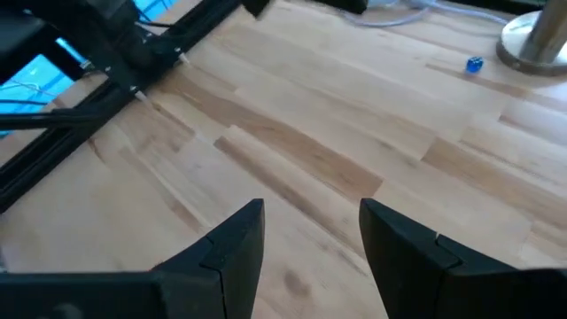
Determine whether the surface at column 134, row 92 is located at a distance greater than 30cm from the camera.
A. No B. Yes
B.
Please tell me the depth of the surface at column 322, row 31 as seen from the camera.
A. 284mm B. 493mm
B.
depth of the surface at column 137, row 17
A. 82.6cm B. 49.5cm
B.
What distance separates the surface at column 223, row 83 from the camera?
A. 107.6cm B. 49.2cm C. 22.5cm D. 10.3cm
B.
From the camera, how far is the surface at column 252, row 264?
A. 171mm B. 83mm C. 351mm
B.
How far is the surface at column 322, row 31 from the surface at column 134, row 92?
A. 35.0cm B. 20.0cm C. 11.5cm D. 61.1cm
A.
